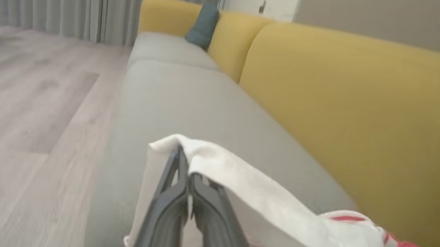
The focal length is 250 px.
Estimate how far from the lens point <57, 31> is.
Roughly 2967 mm
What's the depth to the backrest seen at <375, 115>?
Roughly 644 mm
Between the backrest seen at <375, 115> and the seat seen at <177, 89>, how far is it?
Roughly 605 mm
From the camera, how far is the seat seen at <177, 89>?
Roughly 928 mm
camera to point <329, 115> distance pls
Roughly 782 mm
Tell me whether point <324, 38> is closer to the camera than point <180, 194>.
No
